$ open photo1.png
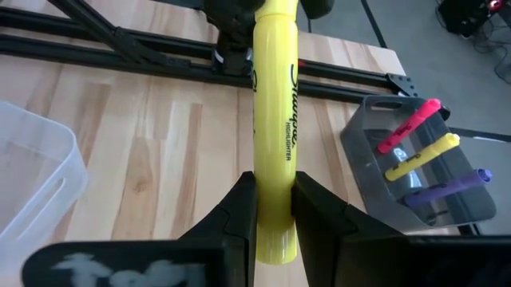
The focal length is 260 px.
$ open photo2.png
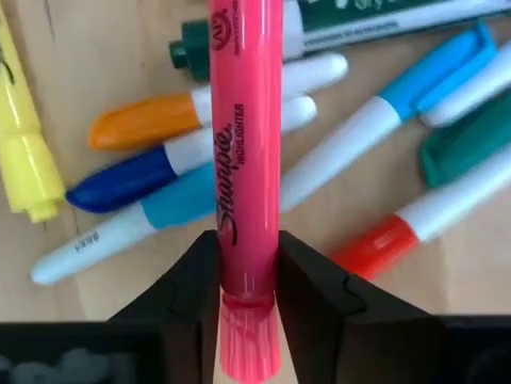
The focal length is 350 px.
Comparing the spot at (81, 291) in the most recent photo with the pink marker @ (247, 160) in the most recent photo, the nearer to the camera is the pink marker @ (247, 160) in the most recent photo.
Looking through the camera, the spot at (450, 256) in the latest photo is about 13 cm away.
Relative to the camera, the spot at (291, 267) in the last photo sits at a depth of 9 cm.
